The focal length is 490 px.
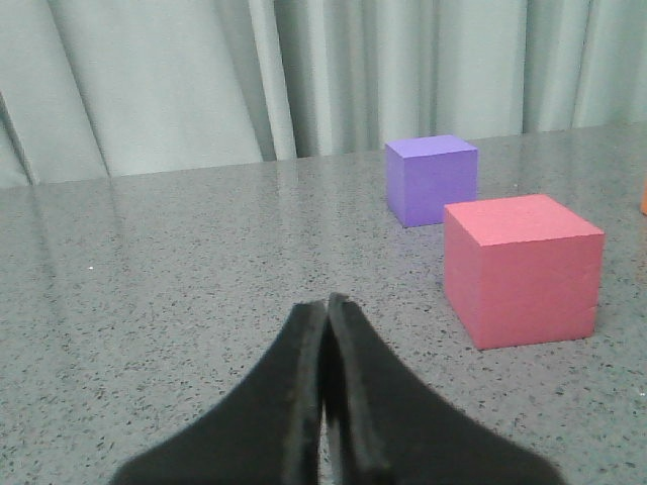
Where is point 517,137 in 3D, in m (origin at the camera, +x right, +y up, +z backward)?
(0.252, 0.107, -0.652)

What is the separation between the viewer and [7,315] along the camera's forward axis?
32.8 centimetres

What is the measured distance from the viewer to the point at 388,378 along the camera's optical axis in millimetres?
79

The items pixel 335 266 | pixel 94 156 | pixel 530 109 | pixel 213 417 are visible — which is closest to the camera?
pixel 213 417

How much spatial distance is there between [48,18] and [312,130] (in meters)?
0.33

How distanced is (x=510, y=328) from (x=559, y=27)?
1.710ft

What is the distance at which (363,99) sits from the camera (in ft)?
2.17

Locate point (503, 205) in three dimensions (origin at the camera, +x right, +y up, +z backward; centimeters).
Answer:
(10.0, 0.8, -27.6)

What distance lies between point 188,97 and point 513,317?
1.614 ft

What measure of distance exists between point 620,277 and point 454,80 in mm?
414

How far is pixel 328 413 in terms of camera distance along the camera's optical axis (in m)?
0.10

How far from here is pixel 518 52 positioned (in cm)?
63.2

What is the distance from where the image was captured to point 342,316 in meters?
0.10

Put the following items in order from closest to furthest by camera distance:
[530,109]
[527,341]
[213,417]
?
[213,417]
[527,341]
[530,109]

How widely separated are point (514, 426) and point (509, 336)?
54 millimetres

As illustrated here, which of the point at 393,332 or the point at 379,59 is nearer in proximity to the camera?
the point at 393,332

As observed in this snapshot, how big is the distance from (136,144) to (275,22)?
23.1 centimetres

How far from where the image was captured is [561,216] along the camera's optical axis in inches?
10.00

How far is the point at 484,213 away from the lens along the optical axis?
267mm

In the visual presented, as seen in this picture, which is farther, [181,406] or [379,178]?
[379,178]

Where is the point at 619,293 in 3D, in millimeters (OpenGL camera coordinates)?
(171, -43, -290)

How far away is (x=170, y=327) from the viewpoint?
0.972ft

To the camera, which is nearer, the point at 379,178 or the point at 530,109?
the point at 379,178
